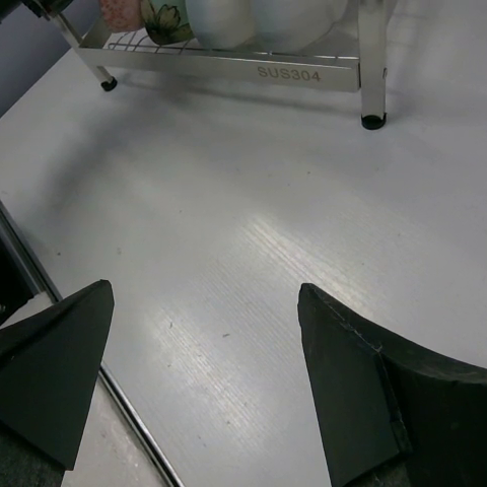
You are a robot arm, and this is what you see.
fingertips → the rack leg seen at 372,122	31.8 centimeters
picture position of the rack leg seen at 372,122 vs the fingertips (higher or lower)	higher
